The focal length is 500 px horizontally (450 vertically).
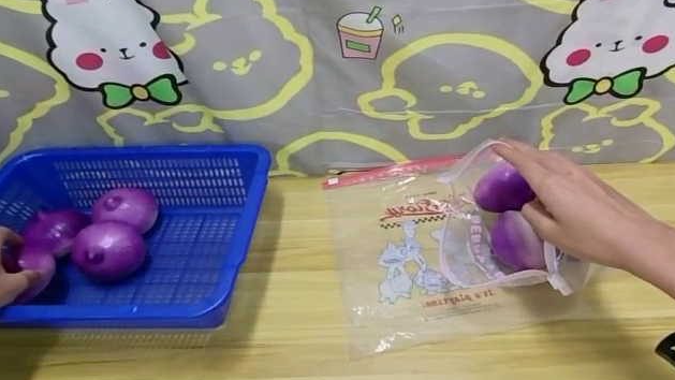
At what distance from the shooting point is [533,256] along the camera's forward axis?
53.9 cm

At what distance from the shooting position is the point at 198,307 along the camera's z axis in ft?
1.60

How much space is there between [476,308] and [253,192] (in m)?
0.29

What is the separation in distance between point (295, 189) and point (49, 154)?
32.5cm

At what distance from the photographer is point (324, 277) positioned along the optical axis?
615 millimetres

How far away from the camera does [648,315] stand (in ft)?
1.70

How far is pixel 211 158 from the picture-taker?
66.7cm

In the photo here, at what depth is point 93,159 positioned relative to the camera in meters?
0.69

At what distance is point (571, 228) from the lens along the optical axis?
1.261 feet

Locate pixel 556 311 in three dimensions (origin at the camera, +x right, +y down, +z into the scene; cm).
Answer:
(24.1, 14.8, 54.0)

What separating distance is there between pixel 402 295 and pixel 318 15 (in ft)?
1.21

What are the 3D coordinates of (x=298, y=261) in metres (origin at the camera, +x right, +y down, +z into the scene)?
(-0.048, 0.099, 0.637)

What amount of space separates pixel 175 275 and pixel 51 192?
229 millimetres

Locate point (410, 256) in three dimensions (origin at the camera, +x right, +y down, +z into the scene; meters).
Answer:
(0.092, 0.091, 0.622)

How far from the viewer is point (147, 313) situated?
491mm

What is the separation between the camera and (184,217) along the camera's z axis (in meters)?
0.71

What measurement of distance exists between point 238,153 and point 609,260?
1.495 feet

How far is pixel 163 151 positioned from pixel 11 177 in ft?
0.61
